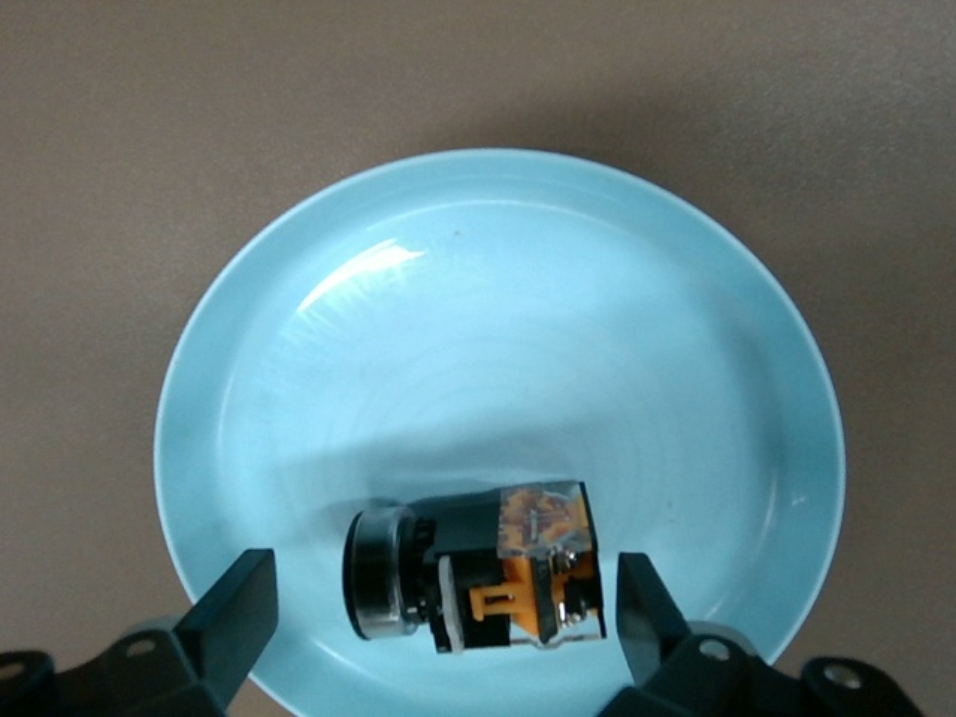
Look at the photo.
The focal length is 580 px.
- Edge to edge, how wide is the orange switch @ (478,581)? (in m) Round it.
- about 0.04 metres
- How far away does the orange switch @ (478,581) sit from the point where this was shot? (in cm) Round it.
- about 14 centimetres
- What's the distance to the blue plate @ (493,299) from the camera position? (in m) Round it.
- about 0.16 metres
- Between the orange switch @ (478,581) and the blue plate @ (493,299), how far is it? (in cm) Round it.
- about 7 centimetres
